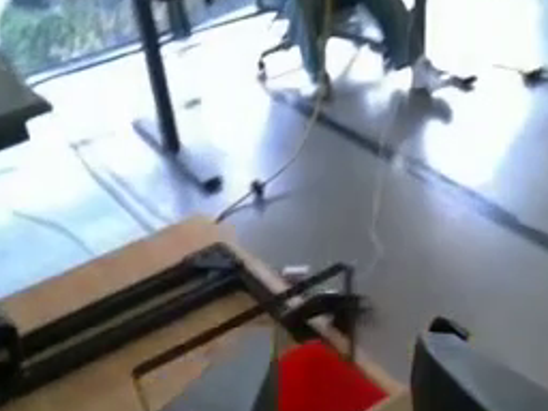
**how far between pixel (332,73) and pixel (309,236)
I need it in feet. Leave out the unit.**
4.6

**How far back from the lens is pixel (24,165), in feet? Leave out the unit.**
10.3

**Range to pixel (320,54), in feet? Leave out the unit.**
11.0

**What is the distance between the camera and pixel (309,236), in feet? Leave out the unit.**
7.9

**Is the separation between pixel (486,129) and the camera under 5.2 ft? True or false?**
false

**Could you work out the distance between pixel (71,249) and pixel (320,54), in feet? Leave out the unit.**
5.0

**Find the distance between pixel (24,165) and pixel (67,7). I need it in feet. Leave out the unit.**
3.8

